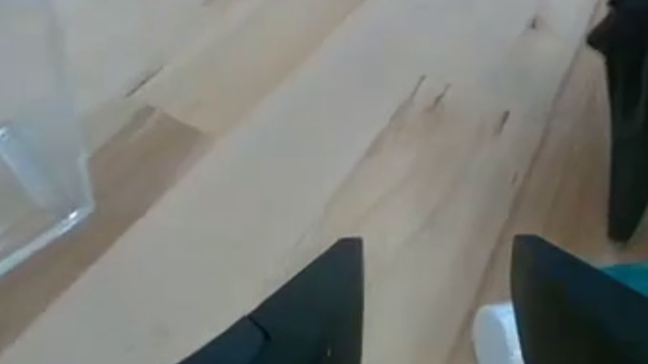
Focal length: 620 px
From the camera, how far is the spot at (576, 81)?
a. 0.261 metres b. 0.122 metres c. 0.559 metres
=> a. 0.261 metres
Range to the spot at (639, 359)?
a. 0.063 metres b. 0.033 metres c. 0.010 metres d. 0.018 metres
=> a. 0.063 metres
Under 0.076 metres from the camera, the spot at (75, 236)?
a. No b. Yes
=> a. No
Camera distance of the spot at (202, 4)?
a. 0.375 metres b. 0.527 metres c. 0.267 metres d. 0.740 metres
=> c. 0.267 metres
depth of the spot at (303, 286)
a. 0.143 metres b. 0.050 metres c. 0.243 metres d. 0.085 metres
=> d. 0.085 metres
